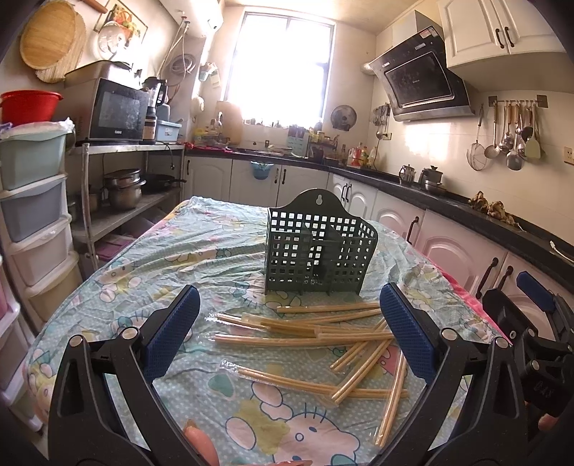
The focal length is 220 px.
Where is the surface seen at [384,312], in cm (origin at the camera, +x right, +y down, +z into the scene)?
(5.2, 4.4, 10.3)

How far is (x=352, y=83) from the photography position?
2.076 m

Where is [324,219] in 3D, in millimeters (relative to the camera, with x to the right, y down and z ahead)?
(68, -16, 399)

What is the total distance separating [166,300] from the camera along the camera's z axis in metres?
0.276

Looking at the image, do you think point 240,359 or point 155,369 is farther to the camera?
point 240,359

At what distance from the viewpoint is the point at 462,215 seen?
507mm

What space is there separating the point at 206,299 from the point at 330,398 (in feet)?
0.707

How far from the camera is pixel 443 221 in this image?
0.609 meters

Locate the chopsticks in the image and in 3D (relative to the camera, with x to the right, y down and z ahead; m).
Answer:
(323, 337), at (0.044, 0.132, 0.242)

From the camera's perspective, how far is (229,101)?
6.841 ft

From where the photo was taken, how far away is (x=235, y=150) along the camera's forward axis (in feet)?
6.705

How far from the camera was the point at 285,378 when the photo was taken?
0.193m

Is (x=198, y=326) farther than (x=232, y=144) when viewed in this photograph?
No

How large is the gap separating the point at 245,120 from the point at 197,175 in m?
0.887

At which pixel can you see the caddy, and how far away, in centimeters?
(318, 247), 34.8 centimeters

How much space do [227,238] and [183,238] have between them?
0.350 feet

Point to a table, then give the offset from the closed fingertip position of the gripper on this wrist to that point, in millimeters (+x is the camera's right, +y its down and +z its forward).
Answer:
[150, 265], offset (-246, 32, 215)

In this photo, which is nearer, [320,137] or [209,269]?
[209,269]

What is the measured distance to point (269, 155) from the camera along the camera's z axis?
183.0cm

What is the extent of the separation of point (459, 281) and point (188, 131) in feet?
7.528
